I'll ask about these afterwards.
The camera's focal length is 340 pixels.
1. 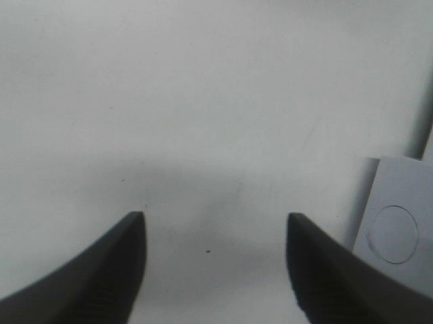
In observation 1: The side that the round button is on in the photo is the right.
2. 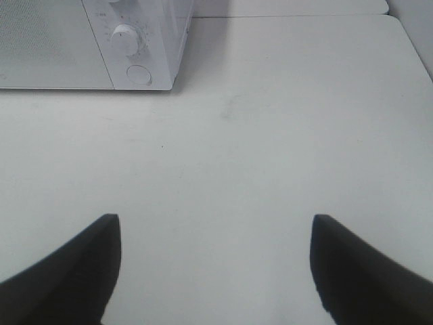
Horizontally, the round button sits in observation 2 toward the left.
